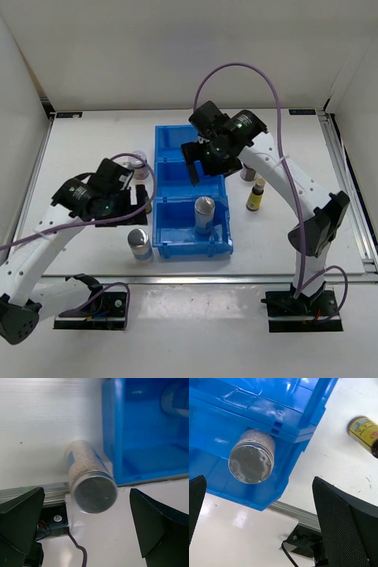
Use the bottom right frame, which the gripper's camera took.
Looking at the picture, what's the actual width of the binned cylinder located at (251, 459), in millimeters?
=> My estimate is 56 mm.
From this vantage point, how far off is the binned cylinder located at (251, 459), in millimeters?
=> Somewhere near 223 mm.
